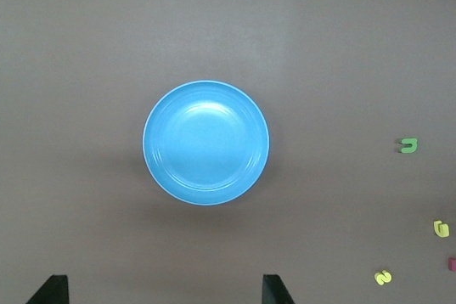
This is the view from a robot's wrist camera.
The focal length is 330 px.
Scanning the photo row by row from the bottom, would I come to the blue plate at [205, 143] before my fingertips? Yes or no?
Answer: no
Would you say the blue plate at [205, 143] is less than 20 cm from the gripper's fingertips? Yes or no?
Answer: no
